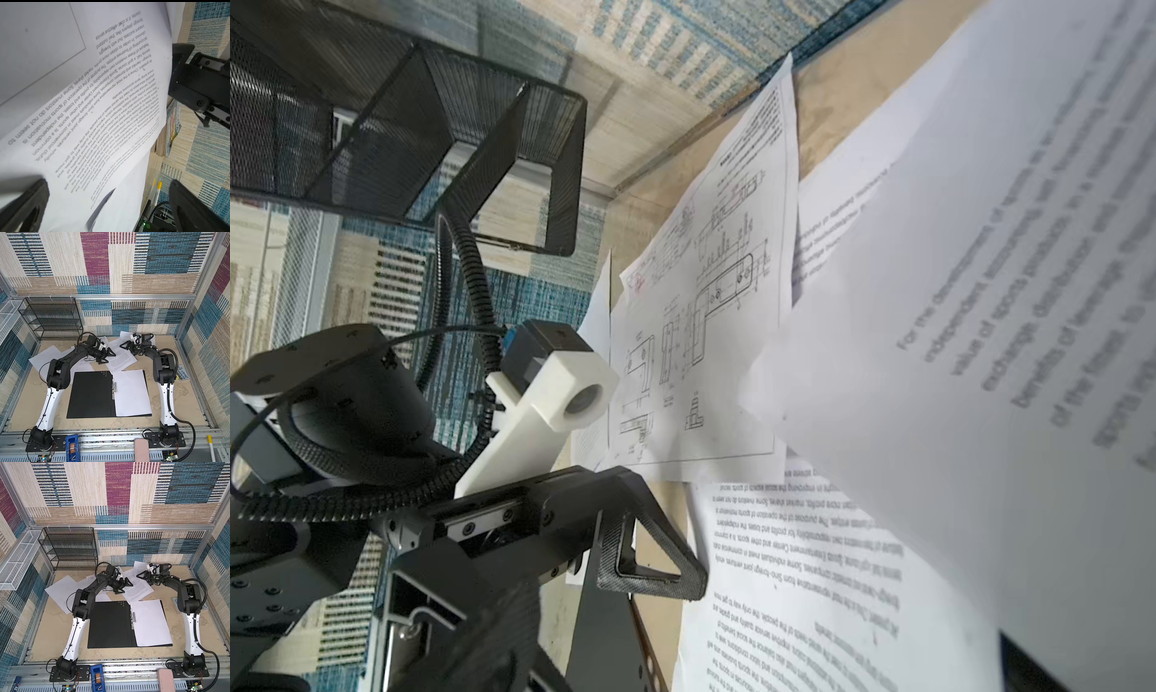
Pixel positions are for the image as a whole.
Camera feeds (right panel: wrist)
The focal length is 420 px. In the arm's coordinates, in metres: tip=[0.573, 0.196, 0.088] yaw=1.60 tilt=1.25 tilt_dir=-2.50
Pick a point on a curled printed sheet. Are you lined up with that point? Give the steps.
Curled printed sheet: pixel (1068, 319)
Where the gripper would land, going straight down: (904, 588)
Error right in the picture ~ 0.061 m
Error up in the picture ~ 0.055 m
Picture right, in the arm's axes = (cos(yaw), sin(yaw)) = (cos(1.60), sin(1.60)) = (-0.029, 1.000)
Picture up, in the arm's axes = (-sin(yaw), cos(yaw)) = (-1.000, -0.029)
Move = error right * picture right + error up * picture up = 0.061 * (-0.029, 1.000) + 0.055 * (-1.000, -0.029) = (-0.057, 0.059) m
Goal = tip + move = (0.573, 0.196) + (-0.057, 0.059) = (0.516, 0.255) m
Distance to move = sqrt((-0.057)**2 + 0.059**2) = 0.082 m
Lined up (within 0.02 m)? 0.082 >= 0.02, so no
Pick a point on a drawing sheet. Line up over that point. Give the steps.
Drawing sheet: pixel (703, 332)
Where the gripper would land, going straight down: (904, 588)
Error right in the picture ~ -0.122 m
Error up in the picture ~ 0.137 m
Picture right, in the arm's axes = (cos(yaw), sin(yaw)) = (cos(1.60), sin(1.60)) = (-0.029, 1.000)
Picture up, in the arm's axes = (-sin(yaw), cos(yaw)) = (-1.000, -0.029)
Move = error right * picture right + error up * picture up = -0.122 * (-0.029, 1.000) + 0.137 * (-1.000, -0.029) = (-0.133, -0.126) m
Goal = tip + move = (0.573, 0.196) + (-0.133, -0.126) = (0.440, 0.070) m
Distance to move = sqrt((-0.133)**2 + (-0.126)**2) = 0.183 m
Lined up before moving (within 0.02 m)? 0.183 >= 0.02, so no
